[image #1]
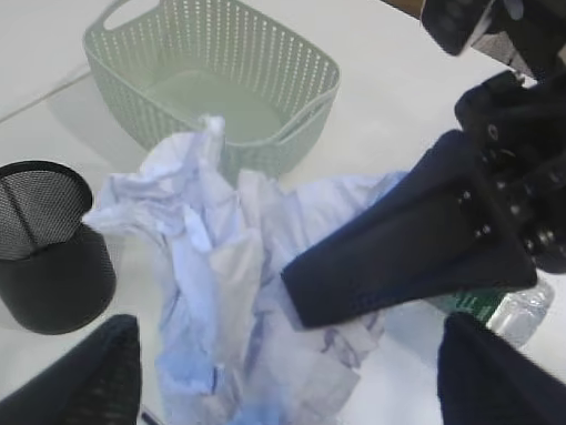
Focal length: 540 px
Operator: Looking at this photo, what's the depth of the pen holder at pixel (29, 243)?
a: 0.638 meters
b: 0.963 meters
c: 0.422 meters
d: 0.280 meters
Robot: c
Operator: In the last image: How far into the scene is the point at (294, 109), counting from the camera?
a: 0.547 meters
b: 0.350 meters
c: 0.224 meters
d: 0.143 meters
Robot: a
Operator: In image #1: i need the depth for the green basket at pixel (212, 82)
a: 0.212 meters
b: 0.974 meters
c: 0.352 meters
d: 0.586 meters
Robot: d
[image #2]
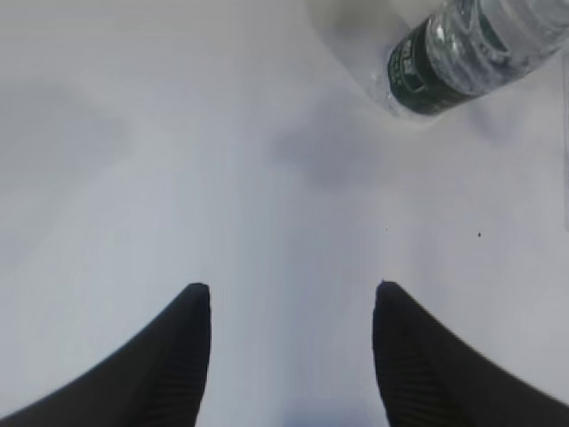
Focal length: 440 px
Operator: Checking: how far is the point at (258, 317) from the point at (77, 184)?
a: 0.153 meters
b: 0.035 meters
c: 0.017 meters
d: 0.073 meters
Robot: a
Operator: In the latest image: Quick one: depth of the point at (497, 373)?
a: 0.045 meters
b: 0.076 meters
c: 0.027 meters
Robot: b
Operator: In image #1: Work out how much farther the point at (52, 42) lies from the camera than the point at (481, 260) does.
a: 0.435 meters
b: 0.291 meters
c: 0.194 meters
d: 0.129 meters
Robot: a
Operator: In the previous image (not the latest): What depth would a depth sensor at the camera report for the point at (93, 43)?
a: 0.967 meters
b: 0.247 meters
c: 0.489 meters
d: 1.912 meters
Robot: c
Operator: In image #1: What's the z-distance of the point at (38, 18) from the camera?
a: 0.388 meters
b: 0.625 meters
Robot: b
